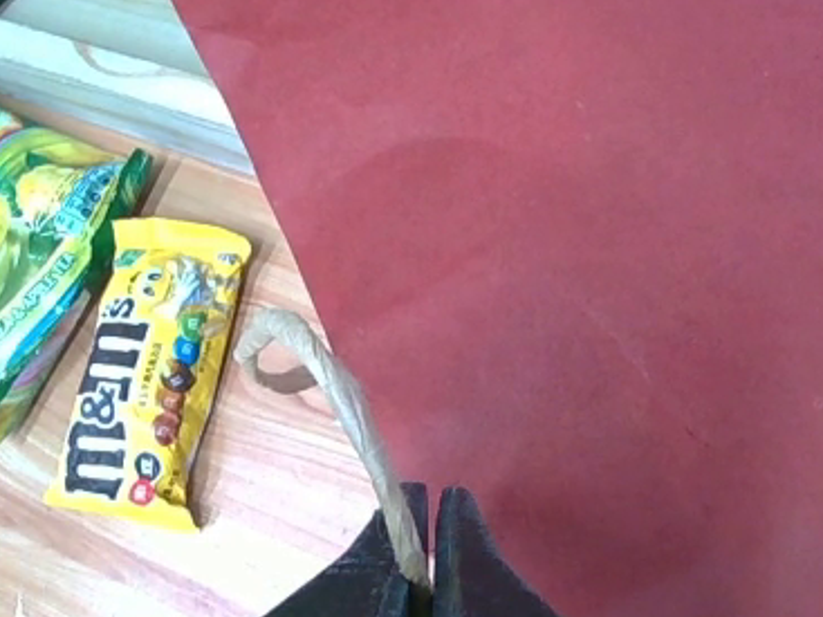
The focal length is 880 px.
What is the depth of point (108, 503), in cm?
33.6
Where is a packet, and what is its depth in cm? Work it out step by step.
Position in the image: (171, 297)
Edges: (120, 515), (178, 220)
Apparent size = sqrt((178 - 120)^2 + (515 - 220)^2) = 301 px
True size ≈ 12.0 cm
Depth = focal length * true size / apparent size = 880 * 12.0 / 301 = 35.1 cm
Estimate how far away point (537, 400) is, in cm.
17.7
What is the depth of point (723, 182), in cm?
18.6
